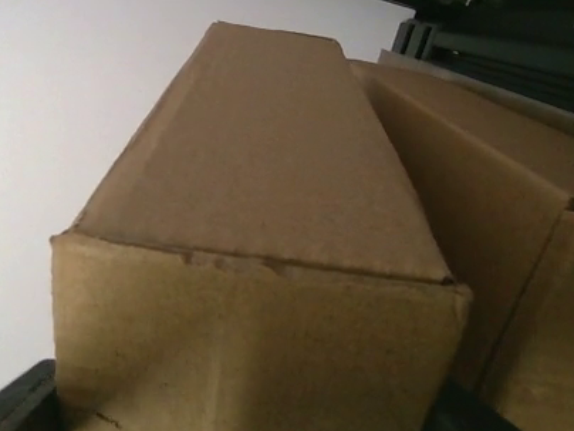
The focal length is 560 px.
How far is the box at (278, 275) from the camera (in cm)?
6.8
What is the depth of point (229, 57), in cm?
15.1
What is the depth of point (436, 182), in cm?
14.2
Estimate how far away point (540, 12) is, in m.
0.290
